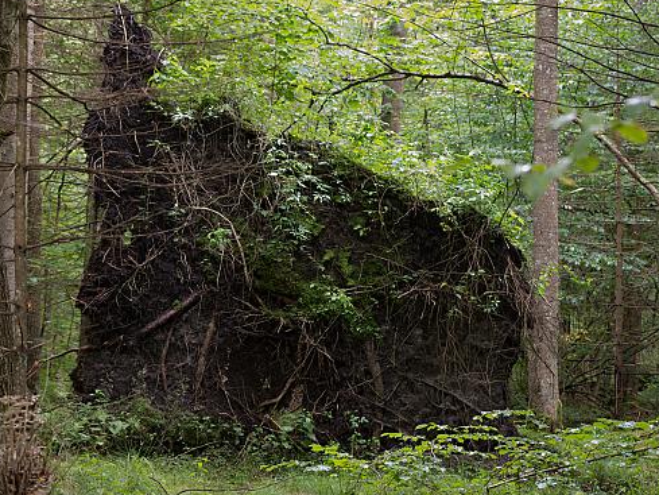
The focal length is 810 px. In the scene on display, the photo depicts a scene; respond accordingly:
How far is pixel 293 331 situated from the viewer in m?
12.0

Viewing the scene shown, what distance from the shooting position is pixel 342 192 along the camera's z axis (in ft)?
41.3

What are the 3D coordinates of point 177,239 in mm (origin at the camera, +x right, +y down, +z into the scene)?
(-2297, -123, 12069)

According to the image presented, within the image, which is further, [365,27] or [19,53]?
[365,27]

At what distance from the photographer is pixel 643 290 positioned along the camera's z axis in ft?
64.6

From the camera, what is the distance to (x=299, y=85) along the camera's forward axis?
1279 centimetres

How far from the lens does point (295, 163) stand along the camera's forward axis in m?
12.2

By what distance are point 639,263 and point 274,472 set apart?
10.6 metres

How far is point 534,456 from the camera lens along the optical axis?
9.29 meters

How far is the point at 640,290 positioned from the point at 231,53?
1217 centimetres

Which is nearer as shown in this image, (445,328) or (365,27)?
(445,328)

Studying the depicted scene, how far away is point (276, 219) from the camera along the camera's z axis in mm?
12118

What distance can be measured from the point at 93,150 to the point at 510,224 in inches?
263

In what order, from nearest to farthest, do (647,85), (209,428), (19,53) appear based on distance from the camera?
1. (19,53)
2. (209,428)
3. (647,85)

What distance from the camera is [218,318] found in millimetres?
12016

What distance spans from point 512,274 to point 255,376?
171 inches

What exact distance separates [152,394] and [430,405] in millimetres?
4199

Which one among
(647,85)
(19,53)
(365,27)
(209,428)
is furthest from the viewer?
(365,27)

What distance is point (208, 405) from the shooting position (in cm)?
1171

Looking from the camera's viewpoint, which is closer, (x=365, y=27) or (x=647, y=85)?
(x=647, y=85)

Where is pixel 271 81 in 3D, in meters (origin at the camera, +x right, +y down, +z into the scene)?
(-0.95, -2.72, 13.12)

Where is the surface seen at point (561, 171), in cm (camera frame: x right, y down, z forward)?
(69, -23, 244)

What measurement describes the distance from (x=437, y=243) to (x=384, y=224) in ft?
2.88
